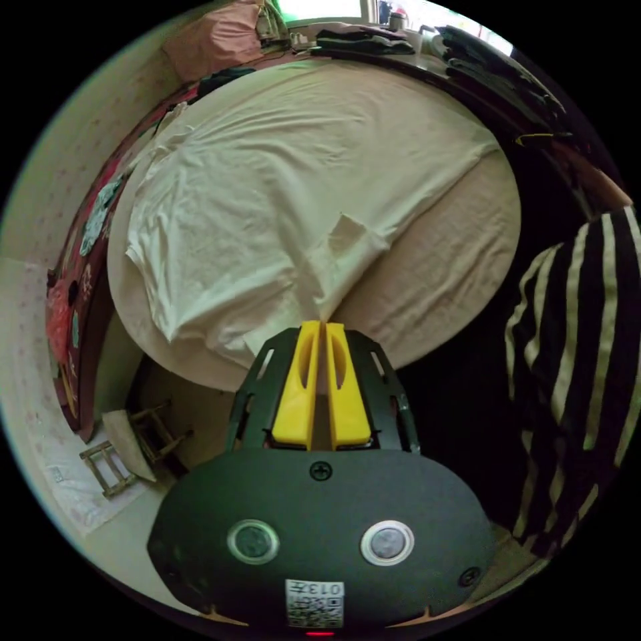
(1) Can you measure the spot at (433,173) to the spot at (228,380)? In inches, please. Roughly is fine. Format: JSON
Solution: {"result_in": 18}
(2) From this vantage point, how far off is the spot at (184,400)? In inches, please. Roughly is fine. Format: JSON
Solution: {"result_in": 46}
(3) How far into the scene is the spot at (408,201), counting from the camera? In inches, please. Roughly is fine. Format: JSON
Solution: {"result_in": 9}
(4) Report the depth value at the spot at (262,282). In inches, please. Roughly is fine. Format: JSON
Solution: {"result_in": 9}
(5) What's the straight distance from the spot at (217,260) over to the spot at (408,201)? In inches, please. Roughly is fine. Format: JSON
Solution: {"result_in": 11}
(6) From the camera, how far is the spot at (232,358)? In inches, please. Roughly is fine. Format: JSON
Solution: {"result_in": 9}
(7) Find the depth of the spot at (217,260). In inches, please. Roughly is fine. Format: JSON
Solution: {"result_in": 9}
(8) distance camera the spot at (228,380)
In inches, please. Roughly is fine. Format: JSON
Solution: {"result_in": 9}
